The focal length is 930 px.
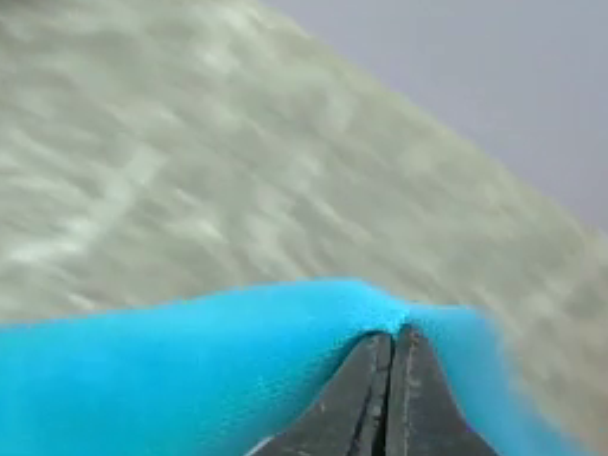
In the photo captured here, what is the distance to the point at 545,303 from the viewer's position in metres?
0.677

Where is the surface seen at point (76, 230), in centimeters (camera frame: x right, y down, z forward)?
(-15.0, 0.2, 64.9)

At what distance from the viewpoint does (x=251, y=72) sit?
2.430 feet

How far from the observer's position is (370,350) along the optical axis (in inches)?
5.26

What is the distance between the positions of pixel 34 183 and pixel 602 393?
1.388 feet

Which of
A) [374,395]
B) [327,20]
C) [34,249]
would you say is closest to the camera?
[374,395]

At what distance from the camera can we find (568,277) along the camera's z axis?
27.26 inches

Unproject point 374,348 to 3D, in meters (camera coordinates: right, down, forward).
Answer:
(0.010, 0.017, 0.134)

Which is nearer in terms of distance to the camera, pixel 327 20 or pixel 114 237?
pixel 114 237

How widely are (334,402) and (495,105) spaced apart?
61.5cm

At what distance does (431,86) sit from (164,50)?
0.682ft

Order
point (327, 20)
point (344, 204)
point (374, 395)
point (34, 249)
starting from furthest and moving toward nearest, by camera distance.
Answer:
point (327, 20)
point (344, 204)
point (34, 249)
point (374, 395)

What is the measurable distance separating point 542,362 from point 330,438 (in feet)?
1.915

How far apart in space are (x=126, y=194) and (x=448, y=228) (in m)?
0.233

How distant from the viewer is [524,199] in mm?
721

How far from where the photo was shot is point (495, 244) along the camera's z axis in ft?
2.284

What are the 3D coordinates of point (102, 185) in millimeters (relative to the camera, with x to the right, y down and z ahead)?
(-137, -29, 670)

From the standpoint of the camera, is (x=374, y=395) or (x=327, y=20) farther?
(x=327, y=20)

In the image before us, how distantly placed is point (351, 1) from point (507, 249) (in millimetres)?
226

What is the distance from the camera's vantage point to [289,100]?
0.733 metres

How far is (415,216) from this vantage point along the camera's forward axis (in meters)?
0.698

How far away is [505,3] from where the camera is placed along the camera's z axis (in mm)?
631
